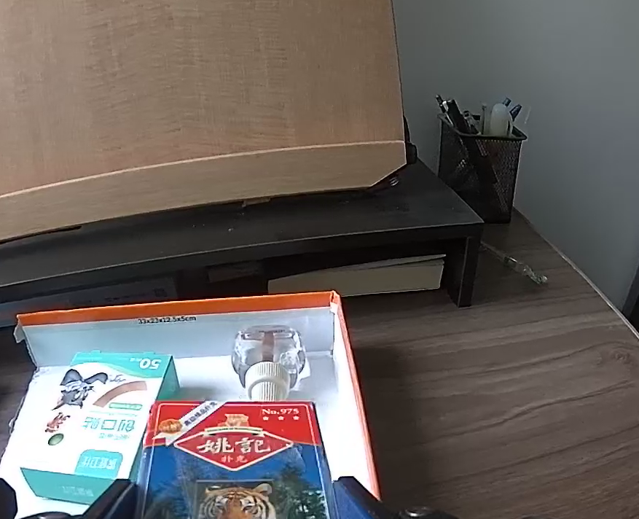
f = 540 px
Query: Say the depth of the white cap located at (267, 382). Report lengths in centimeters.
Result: About 32.2 cm from the camera.
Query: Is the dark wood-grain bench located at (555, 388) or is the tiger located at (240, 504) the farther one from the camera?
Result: The dark wood-grain bench is further away.
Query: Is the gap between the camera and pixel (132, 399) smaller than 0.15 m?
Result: No
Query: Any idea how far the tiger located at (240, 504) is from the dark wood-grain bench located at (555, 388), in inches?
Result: My estimate is 11.9 in.
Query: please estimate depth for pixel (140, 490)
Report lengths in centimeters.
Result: Looks like 12.6 cm.
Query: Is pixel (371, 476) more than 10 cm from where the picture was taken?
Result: Yes
